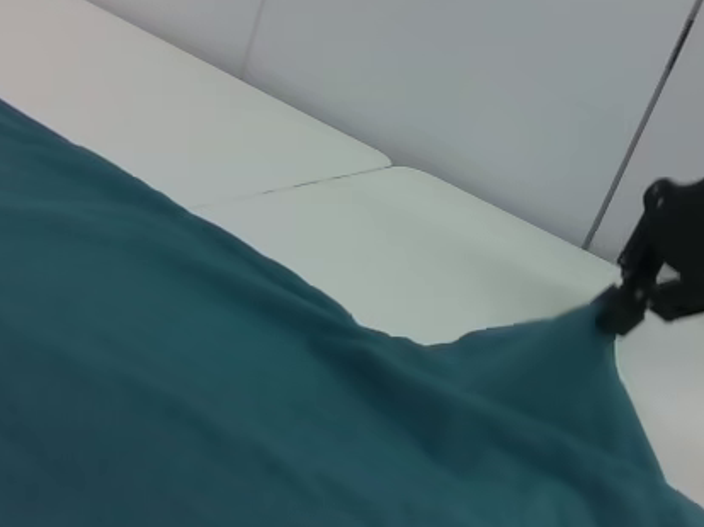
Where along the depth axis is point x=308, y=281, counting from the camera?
24.0 in

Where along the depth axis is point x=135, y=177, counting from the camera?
25.5 in

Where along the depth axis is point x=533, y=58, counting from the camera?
33.3 in

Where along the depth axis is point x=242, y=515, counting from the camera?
15.5 in

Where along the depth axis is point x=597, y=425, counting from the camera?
21.1 in

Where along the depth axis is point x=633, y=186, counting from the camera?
32.5 in

